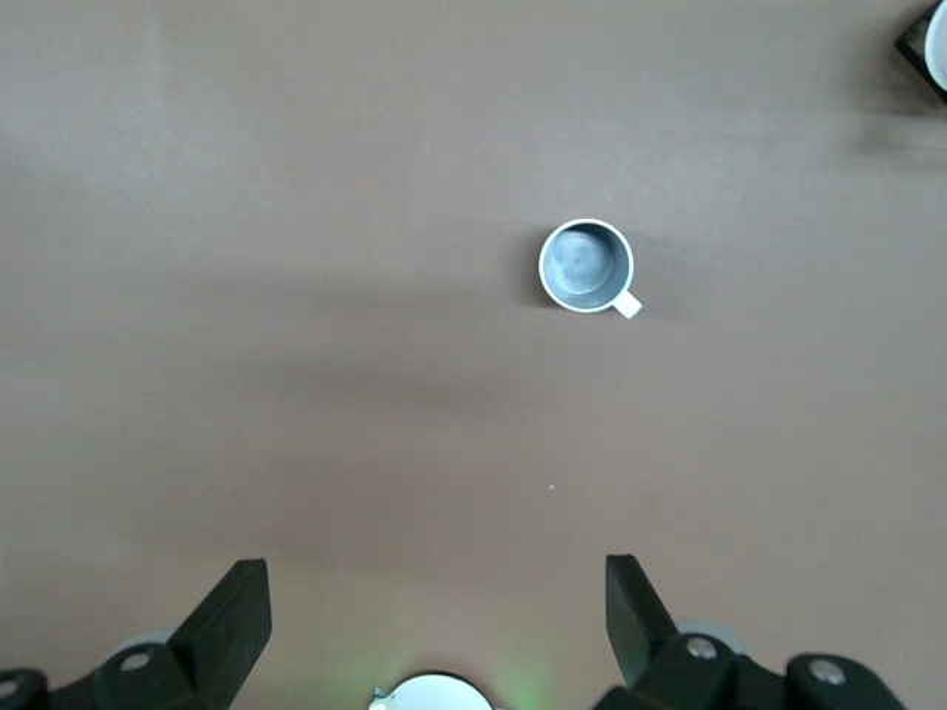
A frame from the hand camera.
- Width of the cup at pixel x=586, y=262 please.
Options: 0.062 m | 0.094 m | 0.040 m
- 0.094 m
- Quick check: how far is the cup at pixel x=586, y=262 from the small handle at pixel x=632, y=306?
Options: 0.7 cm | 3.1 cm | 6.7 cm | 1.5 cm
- 6.7 cm
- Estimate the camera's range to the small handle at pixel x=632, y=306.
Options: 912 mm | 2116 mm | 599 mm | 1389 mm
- 599 mm
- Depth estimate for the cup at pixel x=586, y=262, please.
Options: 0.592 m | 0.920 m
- 0.592 m
